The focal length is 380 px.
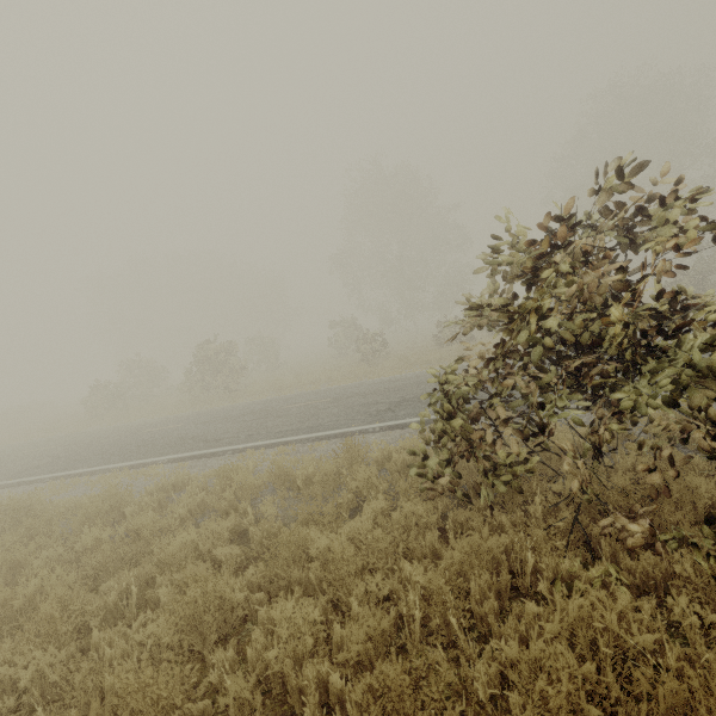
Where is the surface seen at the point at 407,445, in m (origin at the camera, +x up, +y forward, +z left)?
(-1.51, 6.61, -0.85)

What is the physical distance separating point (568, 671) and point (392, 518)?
2759mm

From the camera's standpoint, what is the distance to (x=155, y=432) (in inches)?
543

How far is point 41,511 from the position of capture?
7296 millimetres

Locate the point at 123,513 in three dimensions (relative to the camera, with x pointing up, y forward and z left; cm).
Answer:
(-291, 709, 438)

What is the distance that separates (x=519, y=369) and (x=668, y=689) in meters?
2.56

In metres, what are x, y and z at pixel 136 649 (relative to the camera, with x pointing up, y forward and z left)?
(-2.77, 3.61, 2.10)

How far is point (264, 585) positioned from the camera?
4356 millimetres

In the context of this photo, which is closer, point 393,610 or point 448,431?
point 393,610

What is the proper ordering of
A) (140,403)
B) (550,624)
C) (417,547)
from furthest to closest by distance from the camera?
1. (140,403)
2. (417,547)
3. (550,624)

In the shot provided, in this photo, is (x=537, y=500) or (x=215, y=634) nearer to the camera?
(x=215, y=634)

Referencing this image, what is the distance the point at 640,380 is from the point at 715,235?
72.6 inches

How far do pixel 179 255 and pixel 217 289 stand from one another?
326 inches

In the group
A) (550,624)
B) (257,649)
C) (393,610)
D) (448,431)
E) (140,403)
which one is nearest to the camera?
(550,624)

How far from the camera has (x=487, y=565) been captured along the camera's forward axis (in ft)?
12.8

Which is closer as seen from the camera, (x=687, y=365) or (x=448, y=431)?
(x=687, y=365)
